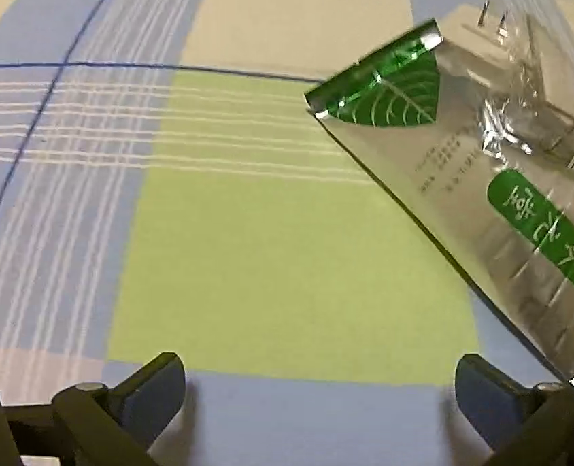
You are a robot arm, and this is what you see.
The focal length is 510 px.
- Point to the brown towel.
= Brown towel not found.
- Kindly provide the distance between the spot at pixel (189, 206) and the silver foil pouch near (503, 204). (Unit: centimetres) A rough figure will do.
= 14
